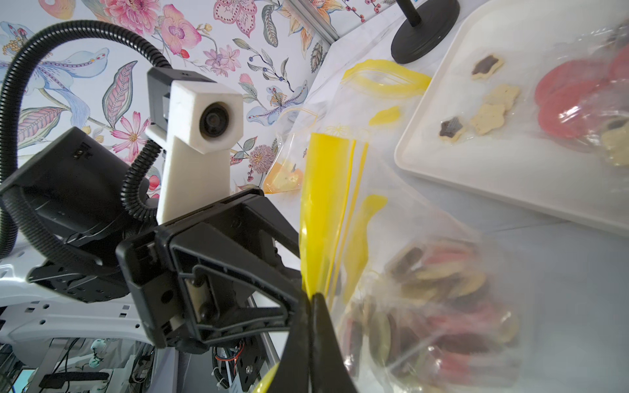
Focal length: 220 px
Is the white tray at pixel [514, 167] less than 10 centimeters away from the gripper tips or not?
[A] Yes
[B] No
[B] No
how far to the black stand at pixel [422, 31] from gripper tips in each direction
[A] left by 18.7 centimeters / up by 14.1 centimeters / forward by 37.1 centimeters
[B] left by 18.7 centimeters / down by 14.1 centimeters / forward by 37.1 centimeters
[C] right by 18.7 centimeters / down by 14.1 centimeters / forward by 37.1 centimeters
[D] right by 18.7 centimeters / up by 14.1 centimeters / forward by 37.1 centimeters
[D] right by 18.7 centimeters / up by 14.1 centimeters / forward by 37.1 centimeters
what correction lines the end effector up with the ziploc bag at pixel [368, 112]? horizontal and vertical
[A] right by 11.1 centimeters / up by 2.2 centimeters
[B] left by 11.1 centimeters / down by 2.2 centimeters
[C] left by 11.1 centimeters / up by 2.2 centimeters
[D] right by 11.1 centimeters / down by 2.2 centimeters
[A] right by 11.1 centimeters / up by 2.2 centimeters
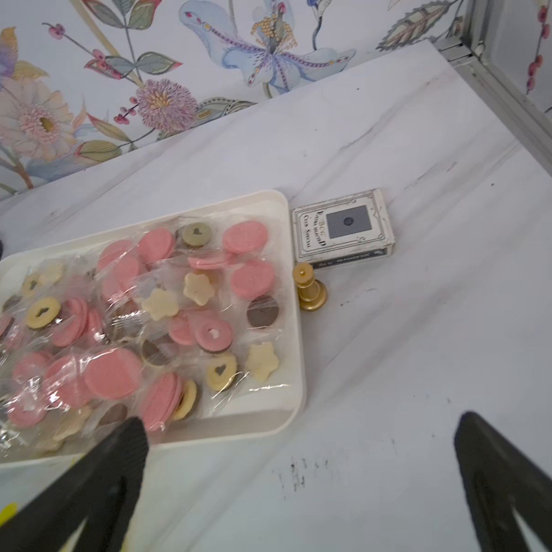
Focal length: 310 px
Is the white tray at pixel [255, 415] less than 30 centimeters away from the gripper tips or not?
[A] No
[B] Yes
[B] Yes
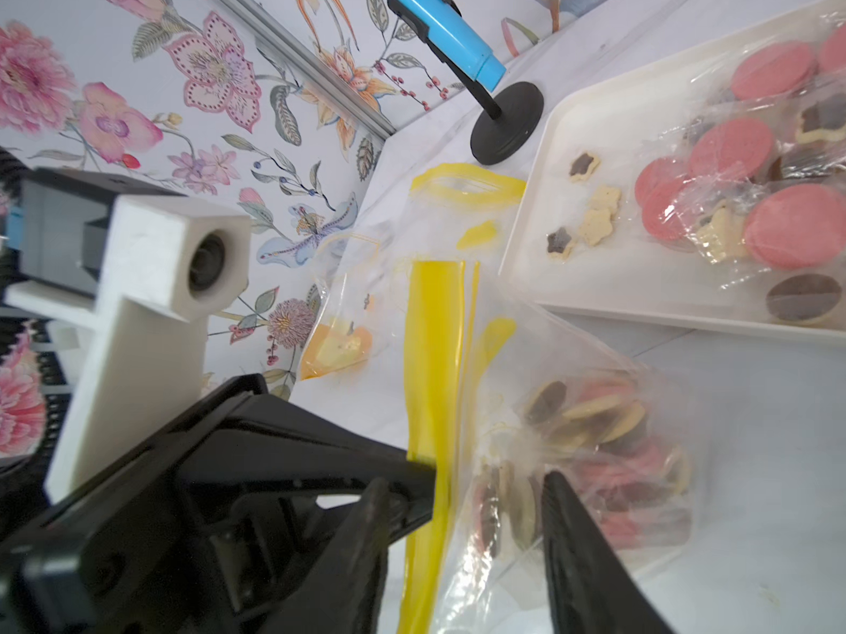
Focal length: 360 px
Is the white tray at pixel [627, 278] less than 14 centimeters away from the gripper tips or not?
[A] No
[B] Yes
[A] No
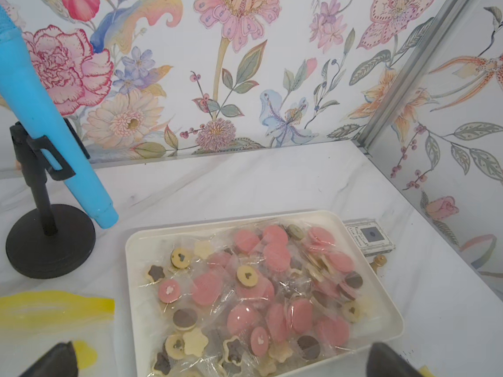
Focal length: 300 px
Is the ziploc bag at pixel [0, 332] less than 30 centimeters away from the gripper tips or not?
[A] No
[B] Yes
[A] No
